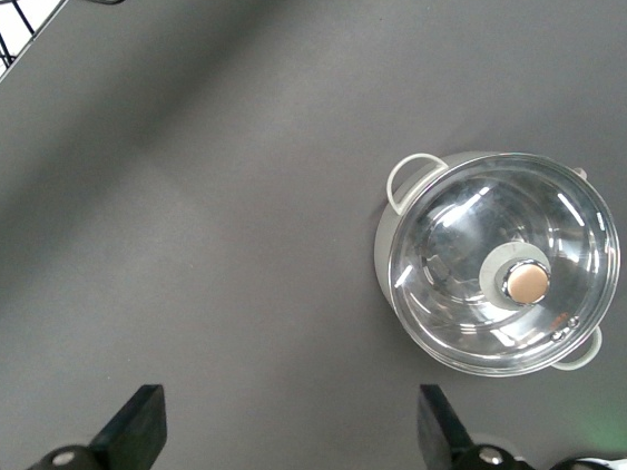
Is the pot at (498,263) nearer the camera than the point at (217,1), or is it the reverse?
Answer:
The pot at (498,263) is nearer.
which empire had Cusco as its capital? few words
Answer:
The Inca Empire
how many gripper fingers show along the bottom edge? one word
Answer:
Two
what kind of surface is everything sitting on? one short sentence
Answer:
It's a plain, smooth grey surface.
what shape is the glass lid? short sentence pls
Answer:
The lid is round.
